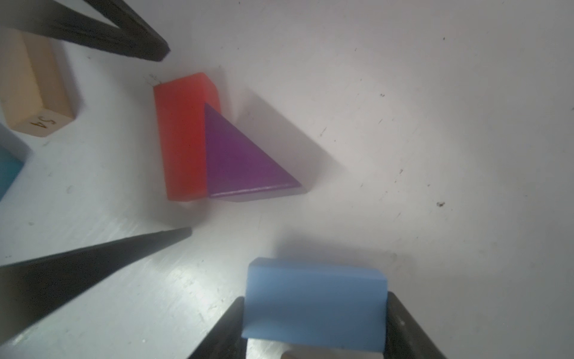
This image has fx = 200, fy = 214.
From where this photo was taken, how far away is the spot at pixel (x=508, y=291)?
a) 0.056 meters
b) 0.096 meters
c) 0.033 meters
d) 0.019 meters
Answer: b) 0.096 meters
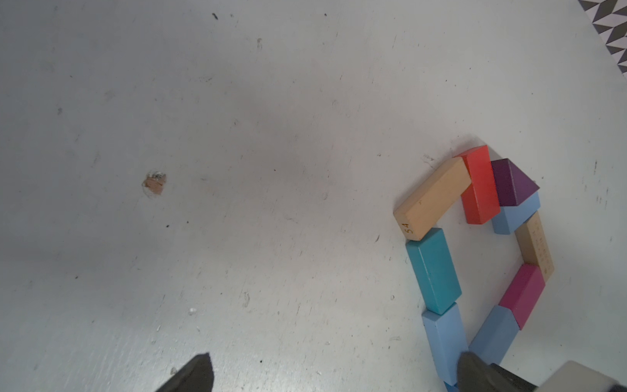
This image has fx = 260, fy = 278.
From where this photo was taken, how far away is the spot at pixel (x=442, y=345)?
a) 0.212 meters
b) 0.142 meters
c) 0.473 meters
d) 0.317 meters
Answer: a) 0.212 meters
